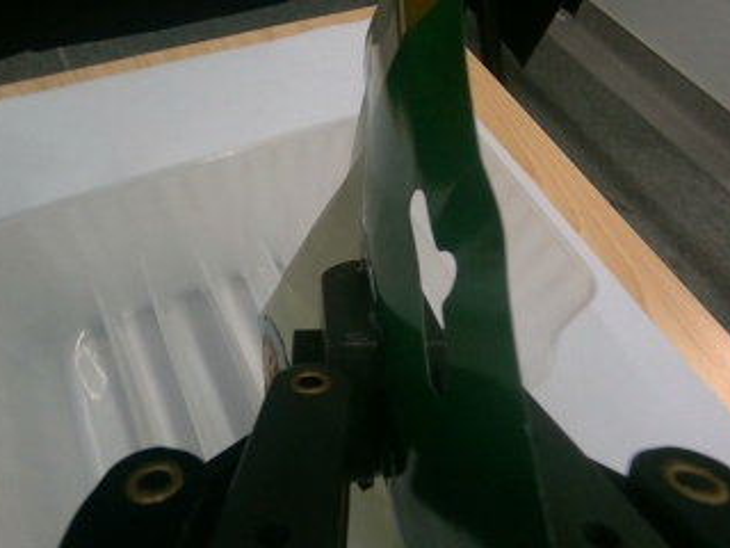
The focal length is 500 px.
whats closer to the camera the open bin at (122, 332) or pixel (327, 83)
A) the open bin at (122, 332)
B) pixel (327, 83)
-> A
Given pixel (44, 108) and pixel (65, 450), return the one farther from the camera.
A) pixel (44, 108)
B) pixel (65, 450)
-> A
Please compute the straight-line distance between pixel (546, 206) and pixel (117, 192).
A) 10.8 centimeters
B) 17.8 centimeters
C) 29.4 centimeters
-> C
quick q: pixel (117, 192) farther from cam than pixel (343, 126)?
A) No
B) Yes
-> A
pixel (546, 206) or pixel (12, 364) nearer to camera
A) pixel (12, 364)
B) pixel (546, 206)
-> A
